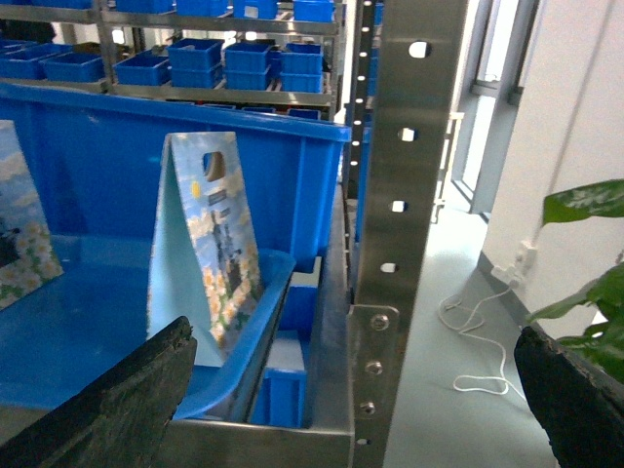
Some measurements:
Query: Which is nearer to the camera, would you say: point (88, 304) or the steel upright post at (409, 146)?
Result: the steel upright post at (409, 146)
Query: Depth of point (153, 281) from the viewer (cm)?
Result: 24.5 cm
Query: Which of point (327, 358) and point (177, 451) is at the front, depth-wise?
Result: point (177, 451)
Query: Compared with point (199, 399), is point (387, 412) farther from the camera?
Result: yes
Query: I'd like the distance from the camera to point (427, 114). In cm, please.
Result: 24.7 cm
